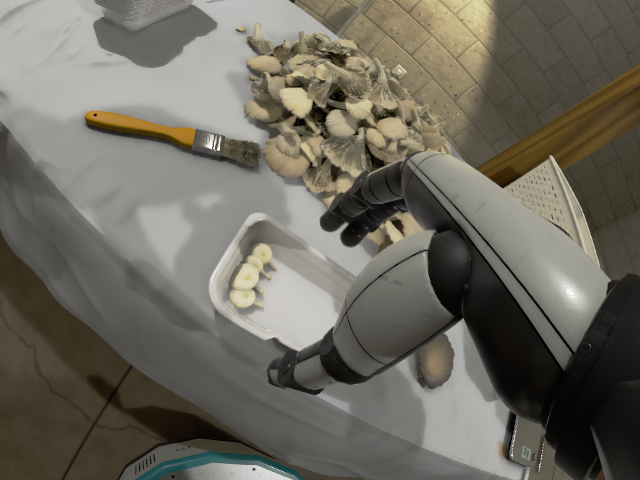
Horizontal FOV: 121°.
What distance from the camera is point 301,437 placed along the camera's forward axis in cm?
31.0

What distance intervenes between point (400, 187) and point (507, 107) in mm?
2208

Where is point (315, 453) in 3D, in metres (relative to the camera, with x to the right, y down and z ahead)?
(-0.006, 0.281, 0.330)

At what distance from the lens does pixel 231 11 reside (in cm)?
42.7

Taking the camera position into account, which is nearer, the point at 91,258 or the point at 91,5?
the point at 91,258

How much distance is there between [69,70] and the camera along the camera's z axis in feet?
0.752

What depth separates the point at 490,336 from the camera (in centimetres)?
7.5

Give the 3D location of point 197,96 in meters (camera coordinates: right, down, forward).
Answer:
(-0.149, -0.175, 0.319)

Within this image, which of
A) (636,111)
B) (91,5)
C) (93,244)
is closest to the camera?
(93,244)

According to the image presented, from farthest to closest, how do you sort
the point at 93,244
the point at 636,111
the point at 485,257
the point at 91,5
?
the point at 636,111 > the point at 91,5 > the point at 93,244 > the point at 485,257

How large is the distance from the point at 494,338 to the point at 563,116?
96.4 centimetres

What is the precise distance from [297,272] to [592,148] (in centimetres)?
89.7

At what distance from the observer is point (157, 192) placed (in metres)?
0.254

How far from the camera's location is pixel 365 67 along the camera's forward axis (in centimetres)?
40.1

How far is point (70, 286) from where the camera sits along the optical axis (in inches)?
10.65

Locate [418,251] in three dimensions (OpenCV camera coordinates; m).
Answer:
(0.034, 0.004, 0.102)

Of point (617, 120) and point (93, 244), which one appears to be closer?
point (93, 244)

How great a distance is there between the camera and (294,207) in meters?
0.337

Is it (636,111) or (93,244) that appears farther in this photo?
(636,111)

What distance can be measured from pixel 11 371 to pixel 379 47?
2.589 meters

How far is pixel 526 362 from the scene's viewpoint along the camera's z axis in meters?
0.062

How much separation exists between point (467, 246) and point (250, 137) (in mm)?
307

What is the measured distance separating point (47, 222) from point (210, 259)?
0.610 feet
